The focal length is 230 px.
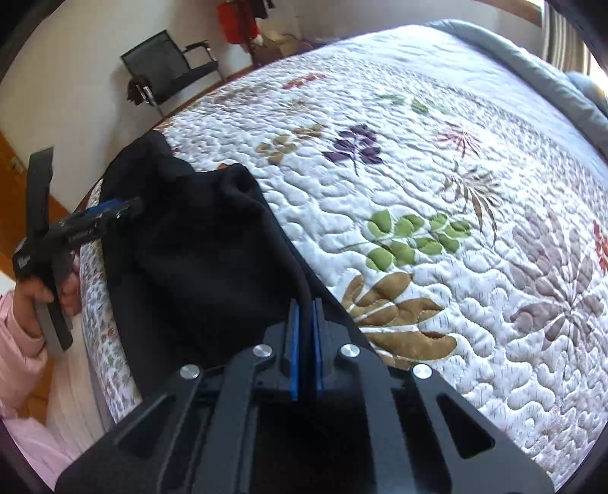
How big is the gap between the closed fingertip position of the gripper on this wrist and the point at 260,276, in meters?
0.050

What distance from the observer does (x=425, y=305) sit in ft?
0.485

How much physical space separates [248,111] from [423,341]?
0.415 metres

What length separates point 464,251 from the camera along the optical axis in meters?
0.159

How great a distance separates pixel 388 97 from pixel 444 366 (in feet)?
1.225

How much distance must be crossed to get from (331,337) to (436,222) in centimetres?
14.9

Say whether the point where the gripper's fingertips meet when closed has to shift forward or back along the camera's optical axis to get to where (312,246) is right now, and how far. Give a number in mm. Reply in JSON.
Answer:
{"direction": "forward", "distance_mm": 61}

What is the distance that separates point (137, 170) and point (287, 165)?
213 millimetres

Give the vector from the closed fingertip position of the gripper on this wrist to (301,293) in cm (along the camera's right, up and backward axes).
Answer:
(-0.3, 1.0, -1.1)

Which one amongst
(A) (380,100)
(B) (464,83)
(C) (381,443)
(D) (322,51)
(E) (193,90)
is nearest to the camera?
(C) (381,443)

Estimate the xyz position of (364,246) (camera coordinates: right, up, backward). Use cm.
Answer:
(4.7, 0.3, -18.2)

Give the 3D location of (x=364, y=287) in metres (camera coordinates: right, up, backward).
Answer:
(0.043, -0.027, -0.165)

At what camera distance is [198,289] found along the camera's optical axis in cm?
16.5

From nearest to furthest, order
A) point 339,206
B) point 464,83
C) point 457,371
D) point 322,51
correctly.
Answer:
1. point 457,371
2. point 339,206
3. point 464,83
4. point 322,51

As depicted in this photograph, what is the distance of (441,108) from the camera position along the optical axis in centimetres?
28.0

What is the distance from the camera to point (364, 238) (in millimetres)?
185

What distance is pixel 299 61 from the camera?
1.612 ft

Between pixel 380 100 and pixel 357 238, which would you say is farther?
pixel 380 100

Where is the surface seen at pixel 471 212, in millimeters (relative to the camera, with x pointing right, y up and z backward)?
(153, 35, -175)

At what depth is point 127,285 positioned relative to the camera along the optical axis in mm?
193

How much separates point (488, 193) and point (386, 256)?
142mm

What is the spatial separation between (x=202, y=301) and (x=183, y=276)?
3.5 centimetres

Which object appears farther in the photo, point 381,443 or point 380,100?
point 380,100

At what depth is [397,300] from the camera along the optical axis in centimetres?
15.5

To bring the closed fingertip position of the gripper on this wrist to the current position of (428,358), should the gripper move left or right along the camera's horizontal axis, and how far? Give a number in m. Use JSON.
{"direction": "right", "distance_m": 0.082}

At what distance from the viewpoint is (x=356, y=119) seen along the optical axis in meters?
0.275

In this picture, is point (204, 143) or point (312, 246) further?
point (204, 143)
